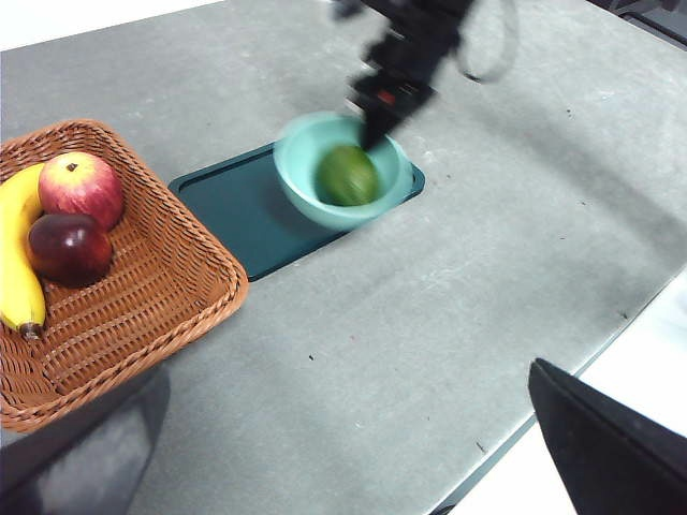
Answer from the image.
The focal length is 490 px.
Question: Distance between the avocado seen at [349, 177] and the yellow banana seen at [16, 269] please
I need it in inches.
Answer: The distance is about 12.0 in.

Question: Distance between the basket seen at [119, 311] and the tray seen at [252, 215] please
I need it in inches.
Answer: The distance is about 6.5 in.

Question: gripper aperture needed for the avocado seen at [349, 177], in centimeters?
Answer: Around 6.5 cm across.

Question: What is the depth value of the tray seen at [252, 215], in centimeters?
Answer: 52.5 cm, roughly.

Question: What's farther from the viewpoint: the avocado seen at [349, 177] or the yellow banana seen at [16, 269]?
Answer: The avocado.

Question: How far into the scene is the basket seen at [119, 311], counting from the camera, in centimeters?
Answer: Its depth is about 42.9 cm.

